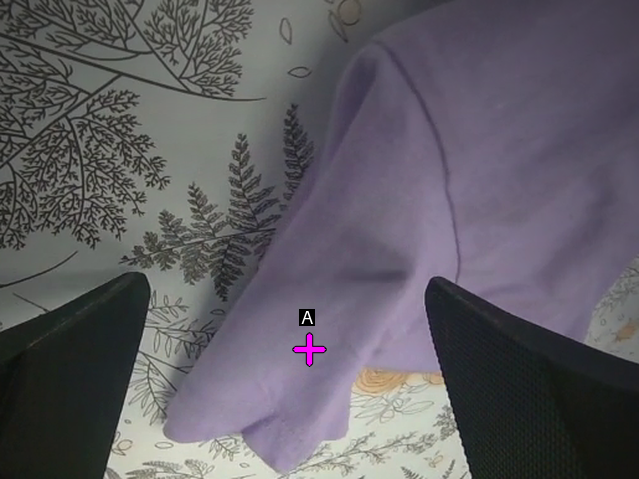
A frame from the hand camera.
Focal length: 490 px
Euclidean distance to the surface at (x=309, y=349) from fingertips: 0.032 m
